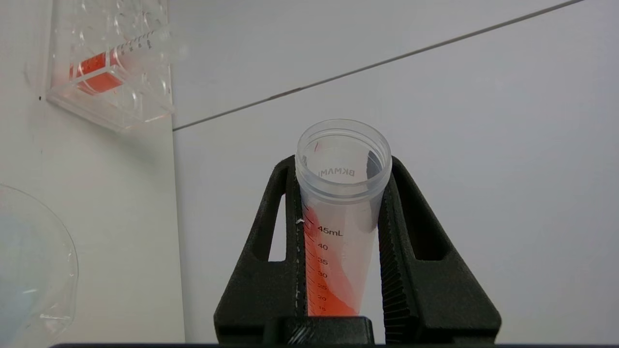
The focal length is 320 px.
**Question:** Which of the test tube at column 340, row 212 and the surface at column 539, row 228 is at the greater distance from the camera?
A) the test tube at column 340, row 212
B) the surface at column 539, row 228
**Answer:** B)

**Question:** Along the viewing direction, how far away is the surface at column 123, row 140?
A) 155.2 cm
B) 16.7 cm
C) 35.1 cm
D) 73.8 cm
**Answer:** C)

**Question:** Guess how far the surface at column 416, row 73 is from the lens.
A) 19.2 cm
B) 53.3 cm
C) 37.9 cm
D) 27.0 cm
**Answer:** C)

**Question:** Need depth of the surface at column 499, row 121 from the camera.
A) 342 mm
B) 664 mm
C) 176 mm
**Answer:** A)

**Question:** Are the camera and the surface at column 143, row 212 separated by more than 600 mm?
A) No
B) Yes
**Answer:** A)

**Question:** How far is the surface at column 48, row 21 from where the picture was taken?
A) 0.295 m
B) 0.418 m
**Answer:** A)

